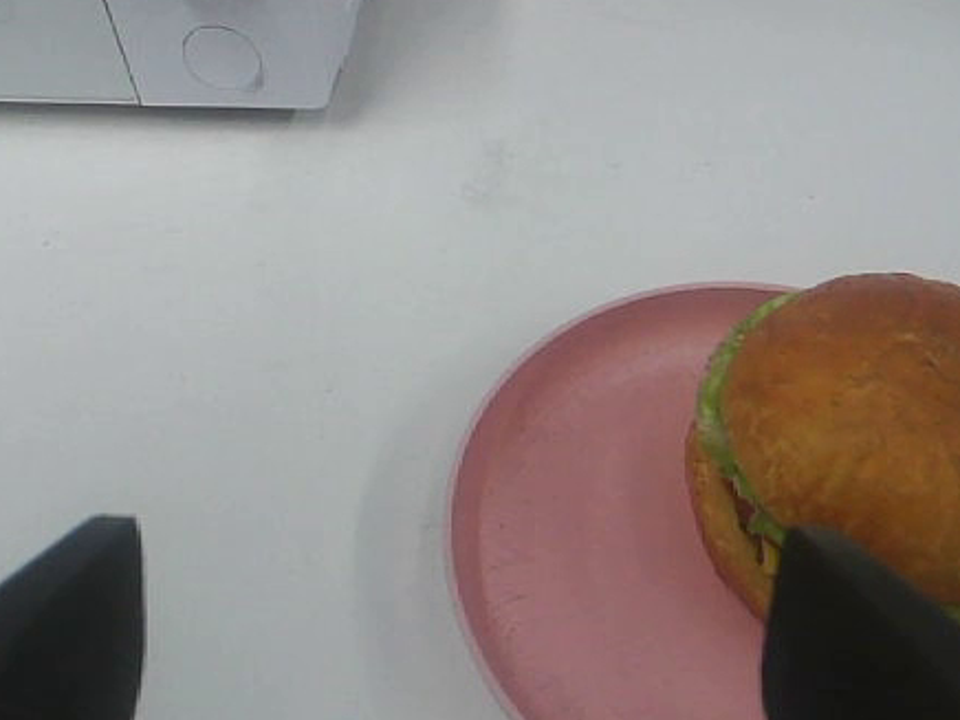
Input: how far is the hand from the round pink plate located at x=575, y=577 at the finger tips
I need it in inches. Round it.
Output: It's 10 in.
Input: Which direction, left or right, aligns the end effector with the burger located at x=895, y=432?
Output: Right, that's it.
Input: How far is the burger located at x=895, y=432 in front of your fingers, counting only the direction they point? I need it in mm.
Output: Estimated 160 mm.
